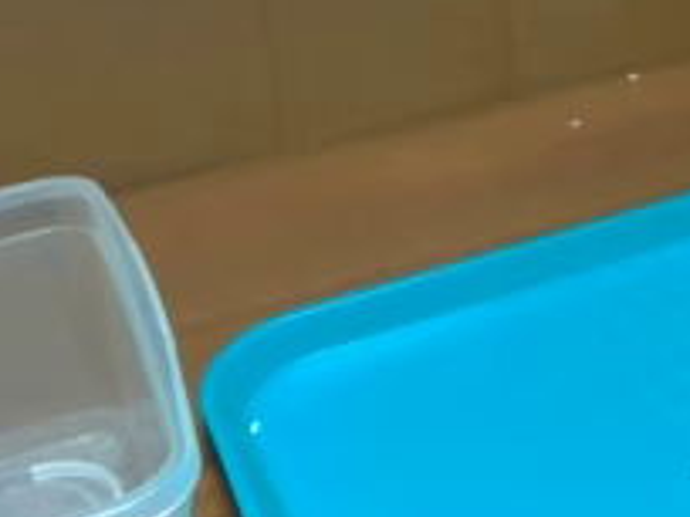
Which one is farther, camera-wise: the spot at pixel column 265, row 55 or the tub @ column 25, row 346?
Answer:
the spot at pixel column 265, row 55
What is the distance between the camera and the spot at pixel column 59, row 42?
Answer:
approx. 57.8 cm
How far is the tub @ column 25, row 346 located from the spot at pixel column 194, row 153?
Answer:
approx. 26.0 cm
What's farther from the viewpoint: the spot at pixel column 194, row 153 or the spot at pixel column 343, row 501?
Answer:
the spot at pixel column 194, row 153
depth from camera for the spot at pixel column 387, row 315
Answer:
approx. 44.9 cm
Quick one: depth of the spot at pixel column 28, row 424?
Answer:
approx. 39.6 cm
